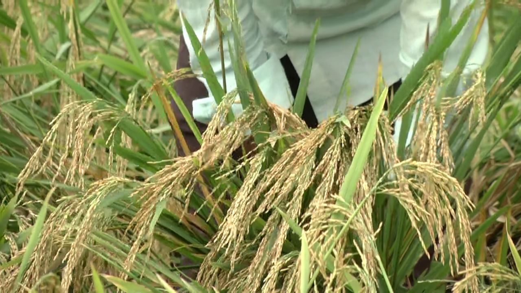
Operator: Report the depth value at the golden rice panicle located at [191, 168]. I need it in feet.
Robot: around 5.1 ft
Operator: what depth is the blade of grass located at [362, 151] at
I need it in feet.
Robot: around 4.8 ft
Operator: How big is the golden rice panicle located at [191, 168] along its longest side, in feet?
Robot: around 0.8 ft
